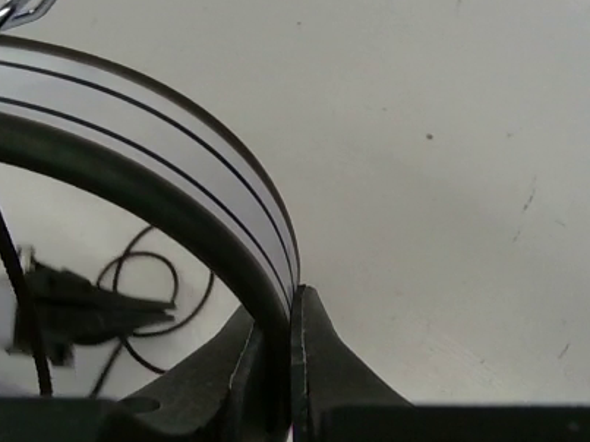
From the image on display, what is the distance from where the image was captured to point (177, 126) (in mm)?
109

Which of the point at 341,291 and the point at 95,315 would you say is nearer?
the point at 95,315

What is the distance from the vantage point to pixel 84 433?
1.33 inches

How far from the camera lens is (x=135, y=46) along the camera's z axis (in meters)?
0.693

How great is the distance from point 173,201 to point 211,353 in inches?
1.04

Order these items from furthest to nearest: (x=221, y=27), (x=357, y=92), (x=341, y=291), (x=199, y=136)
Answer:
(x=221, y=27)
(x=357, y=92)
(x=341, y=291)
(x=199, y=136)

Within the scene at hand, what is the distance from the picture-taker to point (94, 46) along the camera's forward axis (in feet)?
2.326

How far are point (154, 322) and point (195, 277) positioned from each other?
6.3 cm

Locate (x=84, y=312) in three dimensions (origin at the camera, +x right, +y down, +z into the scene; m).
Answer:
(-0.171, 0.075, 0.468)

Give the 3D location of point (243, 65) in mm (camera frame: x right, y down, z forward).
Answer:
(-57, -173, 642)

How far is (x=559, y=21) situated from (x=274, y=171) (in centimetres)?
32.2

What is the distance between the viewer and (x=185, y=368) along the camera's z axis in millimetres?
91

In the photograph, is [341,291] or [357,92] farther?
[357,92]

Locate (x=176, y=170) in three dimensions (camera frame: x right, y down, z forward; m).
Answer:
(-0.021, -0.009, 0.100)

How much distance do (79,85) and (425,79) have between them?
0.522m

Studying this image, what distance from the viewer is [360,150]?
570 millimetres

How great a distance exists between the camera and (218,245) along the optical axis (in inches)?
3.98

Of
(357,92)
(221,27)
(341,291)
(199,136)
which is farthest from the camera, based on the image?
(221,27)

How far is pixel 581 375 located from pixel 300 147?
331 mm

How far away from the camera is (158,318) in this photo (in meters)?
0.515

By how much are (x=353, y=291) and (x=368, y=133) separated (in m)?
0.162

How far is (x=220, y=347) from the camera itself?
9.9 centimetres

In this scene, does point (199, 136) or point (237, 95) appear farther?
point (237, 95)
